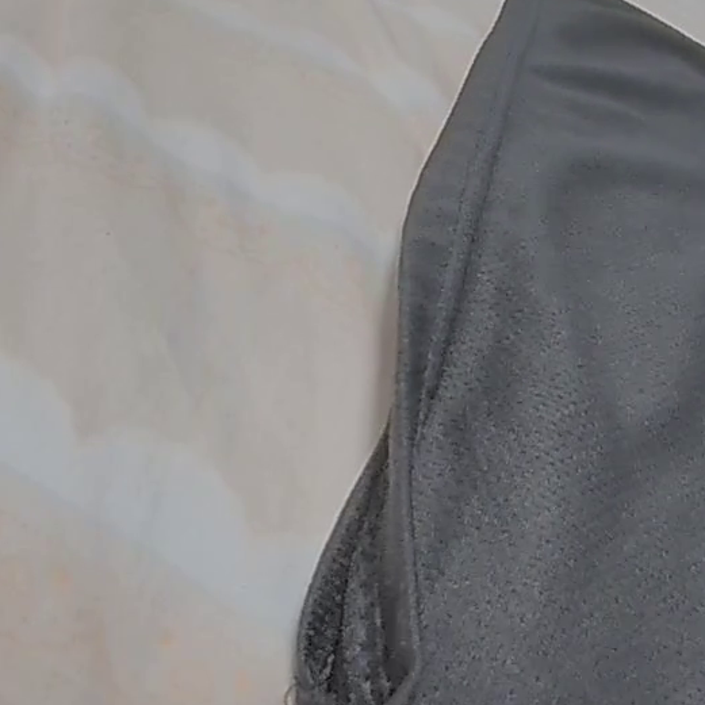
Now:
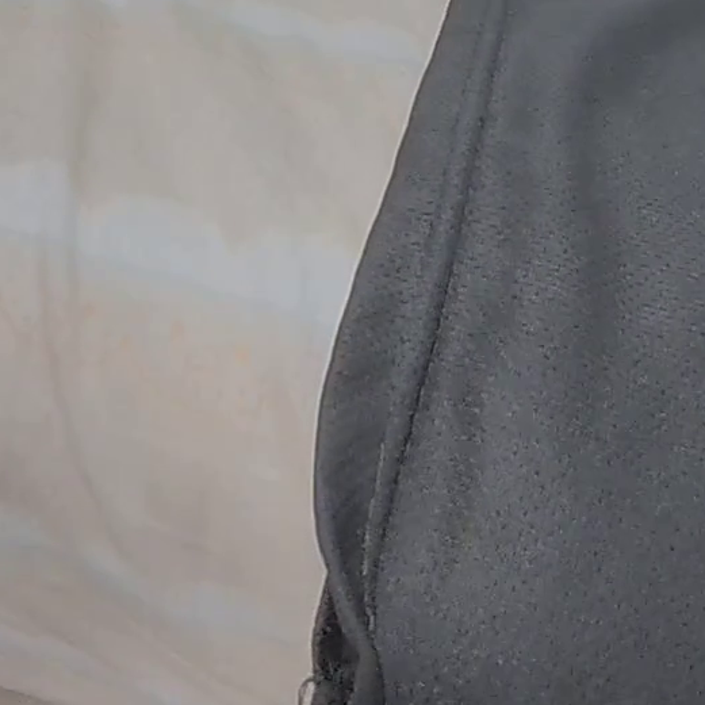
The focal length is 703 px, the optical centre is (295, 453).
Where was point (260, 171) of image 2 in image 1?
[136, 344]
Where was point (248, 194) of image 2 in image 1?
[113, 372]
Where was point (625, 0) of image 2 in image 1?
[598, 206]
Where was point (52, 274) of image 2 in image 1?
out of view
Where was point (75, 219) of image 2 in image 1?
out of view
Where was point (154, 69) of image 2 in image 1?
[53, 186]
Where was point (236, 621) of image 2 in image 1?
out of view
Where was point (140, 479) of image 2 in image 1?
out of view
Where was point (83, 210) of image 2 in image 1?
out of view
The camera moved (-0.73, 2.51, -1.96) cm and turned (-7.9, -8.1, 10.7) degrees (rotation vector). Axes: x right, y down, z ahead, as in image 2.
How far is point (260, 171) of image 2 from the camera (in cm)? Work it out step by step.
Same point in image 1: (136, 344)
Lens distortion: too large to triangulate
Depth by eye ≈ 12.8 cm
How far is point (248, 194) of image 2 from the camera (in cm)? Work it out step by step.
Same point in image 1: (113, 372)
Lens distortion: too large to triangulate
Depth by eye ≈ 12.5 cm
